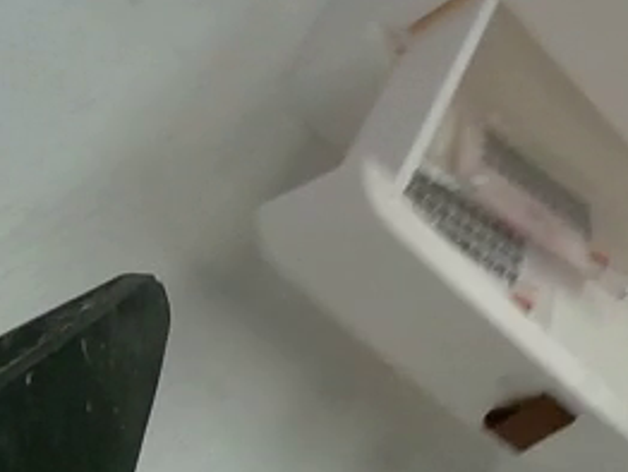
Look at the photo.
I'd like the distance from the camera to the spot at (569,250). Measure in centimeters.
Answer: approx. 49.4 cm
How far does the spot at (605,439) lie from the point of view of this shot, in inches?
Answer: approx. 15.9 in
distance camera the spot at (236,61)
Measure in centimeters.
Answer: approx. 49.7 cm
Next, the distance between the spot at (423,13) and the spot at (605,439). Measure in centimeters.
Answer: approx. 20.7 cm
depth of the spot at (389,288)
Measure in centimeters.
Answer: approx. 38.4 cm
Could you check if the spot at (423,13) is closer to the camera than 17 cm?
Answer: no
